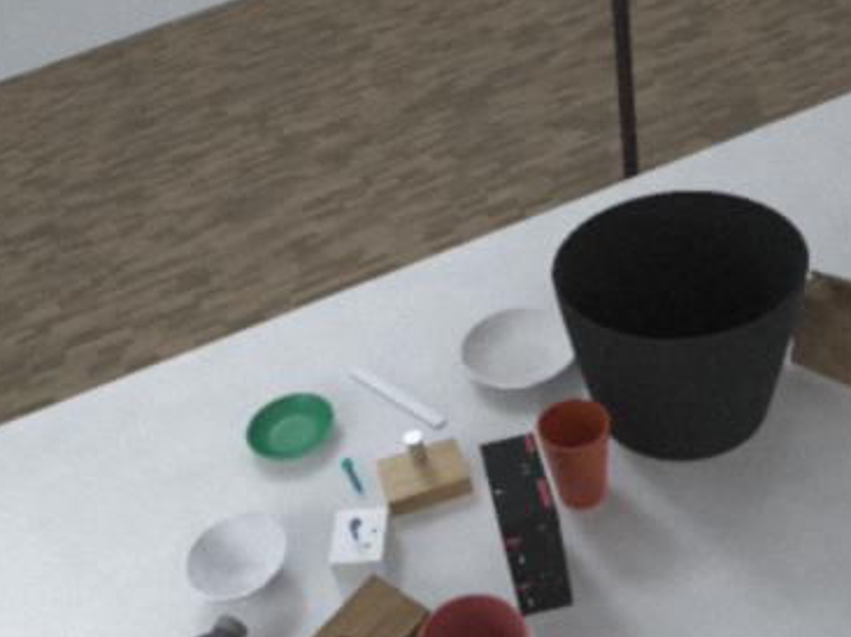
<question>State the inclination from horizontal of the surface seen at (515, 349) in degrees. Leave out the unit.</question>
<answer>2</answer>
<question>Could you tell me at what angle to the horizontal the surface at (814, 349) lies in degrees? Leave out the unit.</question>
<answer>90</answer>
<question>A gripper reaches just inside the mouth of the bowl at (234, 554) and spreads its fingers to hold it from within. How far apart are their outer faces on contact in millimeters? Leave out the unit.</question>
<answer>98</answer>
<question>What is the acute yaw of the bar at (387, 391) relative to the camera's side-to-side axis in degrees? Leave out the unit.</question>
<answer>47</answer>
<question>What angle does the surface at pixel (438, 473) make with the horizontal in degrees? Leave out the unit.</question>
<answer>2</answer>
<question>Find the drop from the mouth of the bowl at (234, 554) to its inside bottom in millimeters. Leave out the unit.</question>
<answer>40</answer>
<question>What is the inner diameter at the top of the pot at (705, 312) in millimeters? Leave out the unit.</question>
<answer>219</answer>
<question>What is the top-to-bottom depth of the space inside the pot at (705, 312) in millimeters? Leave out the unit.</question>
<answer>174</answer>
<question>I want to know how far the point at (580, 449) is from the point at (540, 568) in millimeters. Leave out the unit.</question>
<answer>114</answer>
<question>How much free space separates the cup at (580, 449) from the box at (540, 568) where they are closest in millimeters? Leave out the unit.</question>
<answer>18</answer>
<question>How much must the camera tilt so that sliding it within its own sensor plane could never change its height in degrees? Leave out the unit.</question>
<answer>52</answer>
